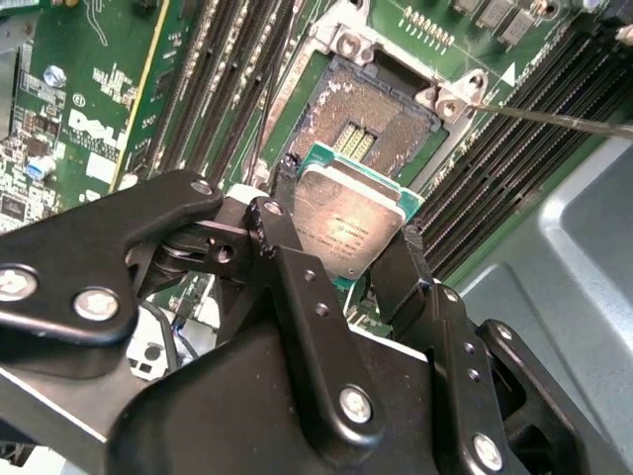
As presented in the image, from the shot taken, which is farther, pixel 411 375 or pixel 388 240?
pixel 388 240

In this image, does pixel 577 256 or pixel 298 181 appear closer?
pixel 298 181

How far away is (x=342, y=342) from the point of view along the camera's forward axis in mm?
74

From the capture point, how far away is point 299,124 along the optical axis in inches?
6.45

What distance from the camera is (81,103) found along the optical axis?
165 mm

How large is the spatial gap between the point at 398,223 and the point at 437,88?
57 mm

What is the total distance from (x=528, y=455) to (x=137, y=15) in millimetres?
188

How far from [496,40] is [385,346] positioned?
4.85 inches

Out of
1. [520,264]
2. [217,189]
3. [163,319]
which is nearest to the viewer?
[217,189]

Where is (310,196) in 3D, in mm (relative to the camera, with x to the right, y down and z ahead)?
(-2, -14, 137)

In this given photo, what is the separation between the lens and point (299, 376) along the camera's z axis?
67 millimetres

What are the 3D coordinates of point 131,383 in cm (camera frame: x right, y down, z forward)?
(-3.0, 2.4, 6.2)

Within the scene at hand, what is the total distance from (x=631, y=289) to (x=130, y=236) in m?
0.158

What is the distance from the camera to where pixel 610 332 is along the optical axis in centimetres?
13.0

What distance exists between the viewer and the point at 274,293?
8.6cm

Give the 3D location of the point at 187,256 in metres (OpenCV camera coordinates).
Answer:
(-0.033, 0.006, 0.101)

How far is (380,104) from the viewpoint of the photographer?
0.516 feet

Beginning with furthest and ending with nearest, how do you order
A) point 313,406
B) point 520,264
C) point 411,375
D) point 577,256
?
point 520,264 → point 577,256 → point 411,375 → point 313,406

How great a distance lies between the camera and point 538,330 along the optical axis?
15.6 cm

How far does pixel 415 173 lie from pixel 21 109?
17.5cm

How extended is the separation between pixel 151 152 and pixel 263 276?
107 mm

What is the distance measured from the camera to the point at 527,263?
0.176 m

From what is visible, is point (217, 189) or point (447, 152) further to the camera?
point (447, 152)
